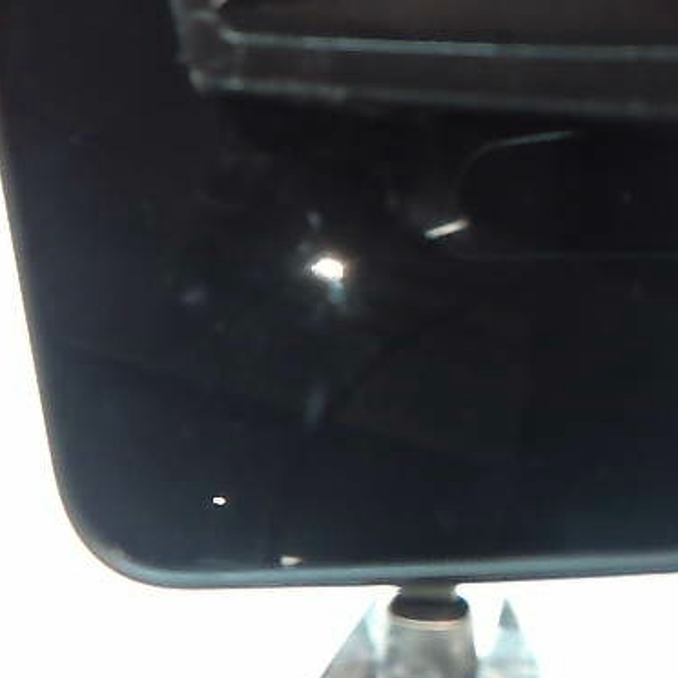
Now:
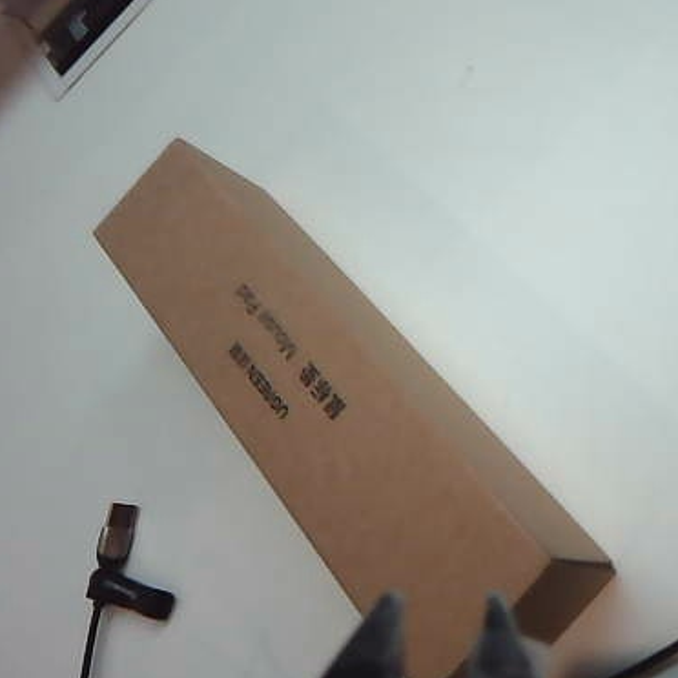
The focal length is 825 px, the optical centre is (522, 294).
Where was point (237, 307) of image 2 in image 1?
out of view
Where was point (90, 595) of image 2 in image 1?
out of view
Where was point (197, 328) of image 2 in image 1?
out of view
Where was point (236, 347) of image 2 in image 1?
out of view
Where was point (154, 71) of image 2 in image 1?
out of view
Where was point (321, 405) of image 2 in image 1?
out of view
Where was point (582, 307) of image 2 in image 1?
out of view
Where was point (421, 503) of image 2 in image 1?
out of view
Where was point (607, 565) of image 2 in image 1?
out of view
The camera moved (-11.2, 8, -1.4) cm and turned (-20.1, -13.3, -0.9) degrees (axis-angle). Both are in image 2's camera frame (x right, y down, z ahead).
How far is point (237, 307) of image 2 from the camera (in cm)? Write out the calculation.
Match in image 1: out of view, so can't triangulate
Depth ~ 36.7 cm
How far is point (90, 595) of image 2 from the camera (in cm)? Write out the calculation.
Match in image 1: out of view, so can't triangulate
Depth ~ 41.6 cm
